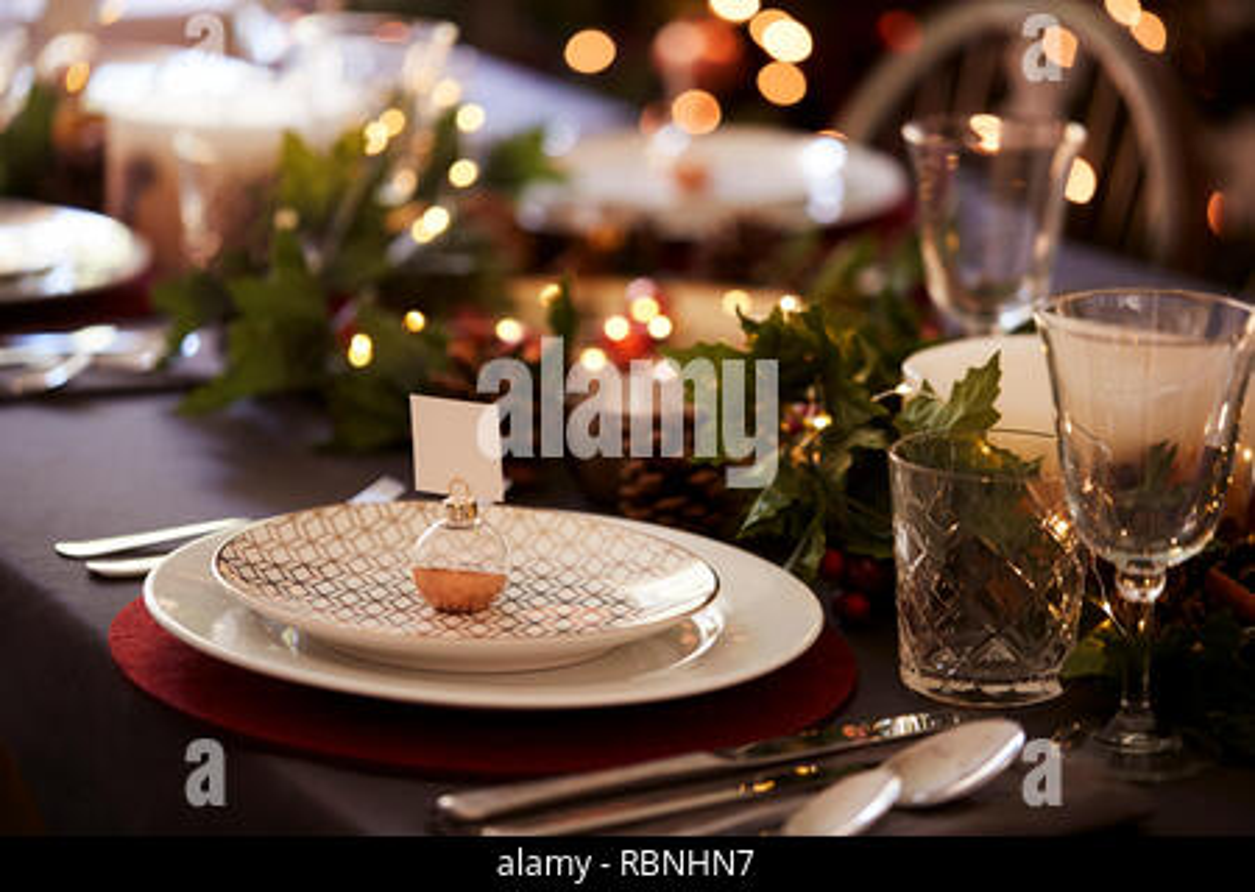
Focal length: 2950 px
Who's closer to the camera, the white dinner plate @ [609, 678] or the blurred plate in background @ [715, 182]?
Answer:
the white dinner plate
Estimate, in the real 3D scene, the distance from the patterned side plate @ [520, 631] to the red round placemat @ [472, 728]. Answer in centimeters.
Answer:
5.9 centimeters
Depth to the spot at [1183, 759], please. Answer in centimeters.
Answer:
110.5 centimeters
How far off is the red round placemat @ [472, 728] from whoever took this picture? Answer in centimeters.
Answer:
110.4 centimeters
